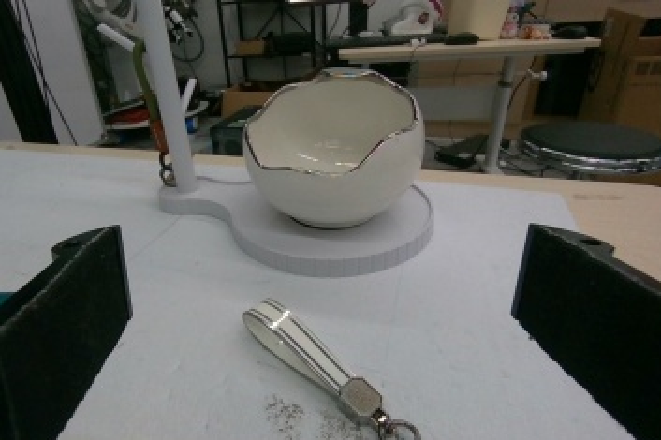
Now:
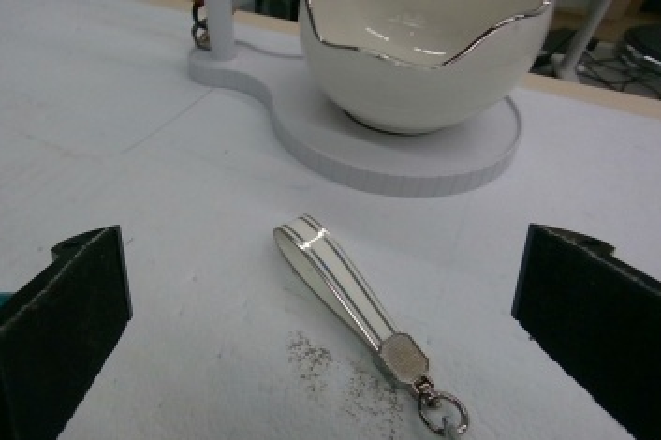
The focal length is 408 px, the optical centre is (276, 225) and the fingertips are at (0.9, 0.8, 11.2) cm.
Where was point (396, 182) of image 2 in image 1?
[338, 265]
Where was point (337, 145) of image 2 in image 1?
[288, 243]
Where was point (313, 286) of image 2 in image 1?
[281, 356]
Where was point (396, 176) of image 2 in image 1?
[337, 260]
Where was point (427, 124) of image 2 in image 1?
[356, 216]
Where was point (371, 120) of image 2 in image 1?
[313, 220]
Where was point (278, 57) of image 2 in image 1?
[232, 184]
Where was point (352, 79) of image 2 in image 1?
[290, 191]
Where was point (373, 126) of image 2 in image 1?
[316, 225]
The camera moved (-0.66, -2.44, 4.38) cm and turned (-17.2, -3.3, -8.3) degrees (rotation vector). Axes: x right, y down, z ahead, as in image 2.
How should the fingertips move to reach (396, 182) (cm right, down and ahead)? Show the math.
Match in image 1: (338, 265)
Lens distortion: small
Without the rotation = (338, 265) rotated by (17.2, 3.3, 8.3) degrees = (366, 152)
Parallax in x = 366 - 396 = -30 px
Pixels from centre = 366 - 276 = 90 px
Depth = (focal length · move right - pixels from centre · move ahead) / parallax = (408 · (-0.66) - 90 · 4.38) / (-30) = (-269.28 - 394.2) / (-30) = -663.48 / (-30) = 22.1 cm
Right of the camera = (x - centre x) · depth / focal length = (396 - 276) · 22.1 / 408 = 6.5 cm
Down from the camera = (y - centre y) · depth / focal length = (182 - 225) · 22.1 / 408 = -2.3 cm
From the fingertips = (right, down, depth) - fingertips = (6.5, -2.3, 22.1) - (0.9, 0.8, 11.2) = (5.6, -3.1, 10.9) cm
Between the fingers? no
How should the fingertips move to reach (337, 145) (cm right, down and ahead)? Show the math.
Match in image 1: (288, 243)
Lens distortion: small
Without the rotation = (288, 243) rotated by (17.2, 3.3, 8.3) degrees = (319, 122)
Parallax in y = 122 - 145 = -23 px
Pixels from centre = 122 - 225 = -103 px
Depth = (focal length · move down - pixels from centre · move ahead) / parallax = (408 · (-2.44) - (-103) · 4.38) / (-23) = (-995.52 - (-451.14)) / (-23) = -544.38 / (-23) = 23.7 cm
Right of the camera = (x - centre x) · depth / focal length = (337 - 276) · 23.7 / 408 = 3.5 cm
Down from the camera = (y - centre y) · depth / focal length = (145 - 225) · 23.7 / 408 = -4.6 cm
From the fingertips = (right, down, depth) - fingertips = (3.5, -4.6, 23.7) - (0.9, 0.8, 11.2) = (2.6, -5.4, 12.5) cm
Between the fingers? no
